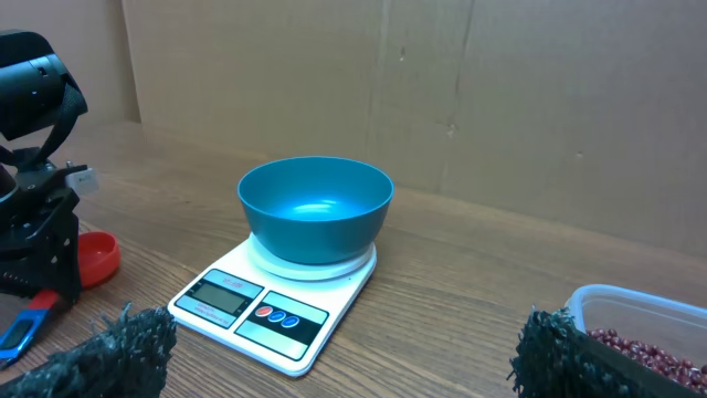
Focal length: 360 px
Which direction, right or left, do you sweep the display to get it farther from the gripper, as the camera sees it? left
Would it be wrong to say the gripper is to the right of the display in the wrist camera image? no
